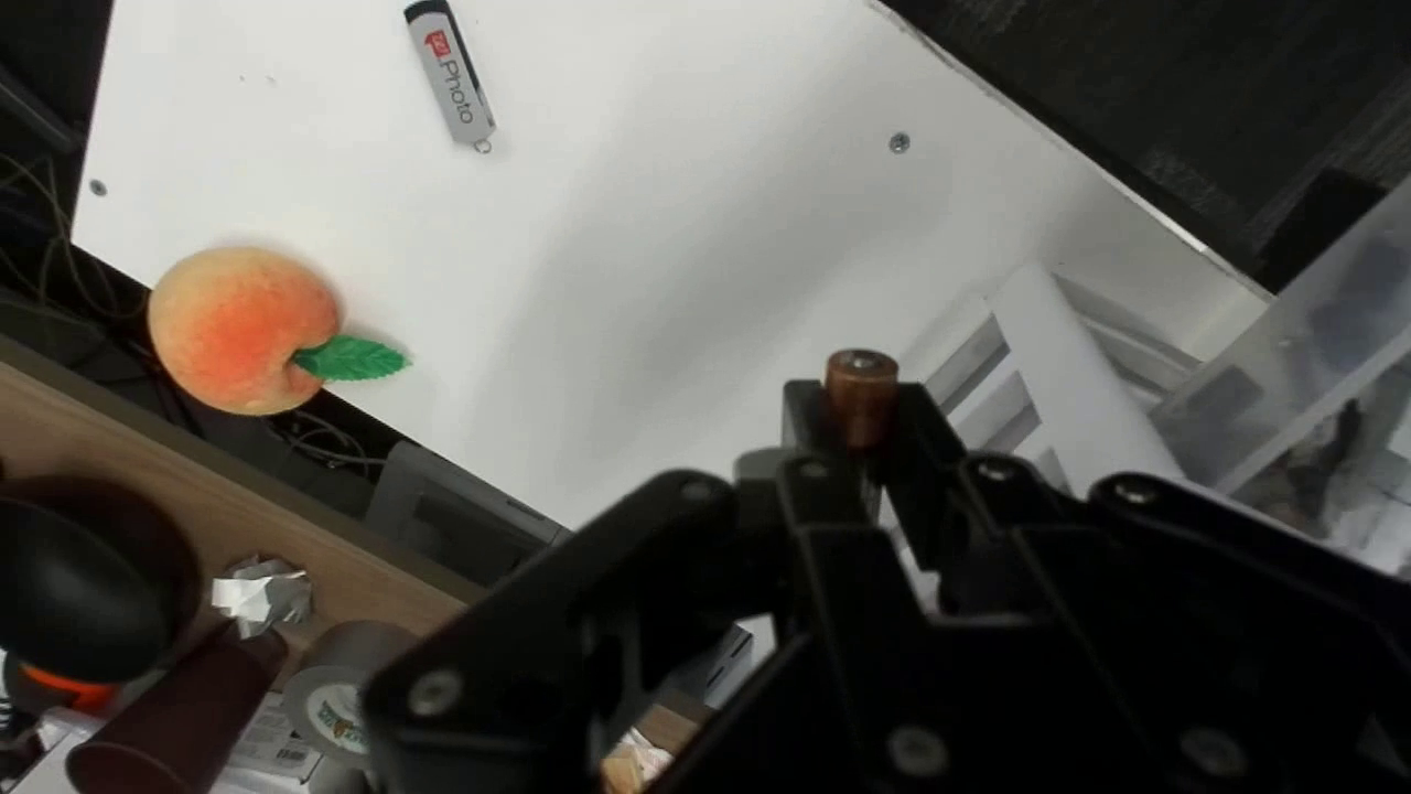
Q1. Compared with the copper-ended cylindrical battery seen at <860, 382>, does the peach need the focus ring turned more toward infinity?
A1. Yes.

Q2. If a ripple spread out evenly in all directions from the camera, which object would it pass second, the peach or the copper-ended cylindrical battery seen at <860, 382>?
A2. The peach.

Q3. Turning the picture 90 degrees anticlockwise into portrait, which half would hold the peach, the bottom or top?
A3. Bottom.

Q4. Suppose the picture is shown in a mirror. Does the peach then appear on the left?
A4. No.

Q5. Photographed from the same distance, which would take up more pixels in the image, the copper-ended cylindrical battery seen at <860, 382> or the peach?
A5. The peach.

Q6. Would it be a mistake to say the copper-ended cylindrical battery seen at <860, 382> is smaller than the peach?
A6. No.

